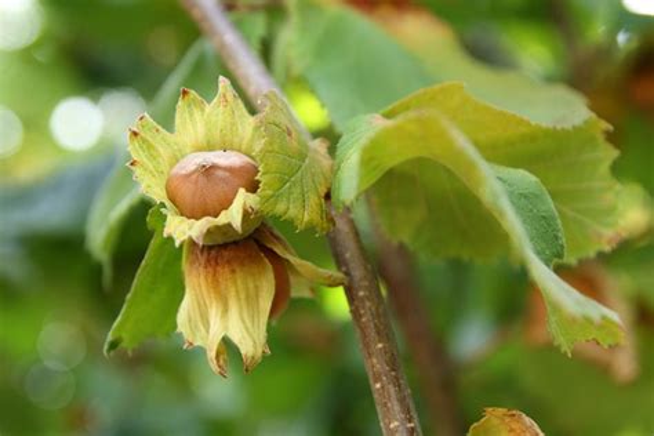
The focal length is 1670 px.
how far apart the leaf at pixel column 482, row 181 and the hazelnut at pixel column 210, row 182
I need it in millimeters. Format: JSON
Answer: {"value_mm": 49}
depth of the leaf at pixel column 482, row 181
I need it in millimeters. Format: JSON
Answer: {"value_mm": 296}
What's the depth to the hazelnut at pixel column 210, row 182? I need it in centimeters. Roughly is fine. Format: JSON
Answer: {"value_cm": 30}
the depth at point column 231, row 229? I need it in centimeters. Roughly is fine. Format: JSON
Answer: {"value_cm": 31}
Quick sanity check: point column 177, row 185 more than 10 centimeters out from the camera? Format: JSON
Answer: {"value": true}
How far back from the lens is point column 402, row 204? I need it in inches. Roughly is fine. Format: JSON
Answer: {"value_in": 15}
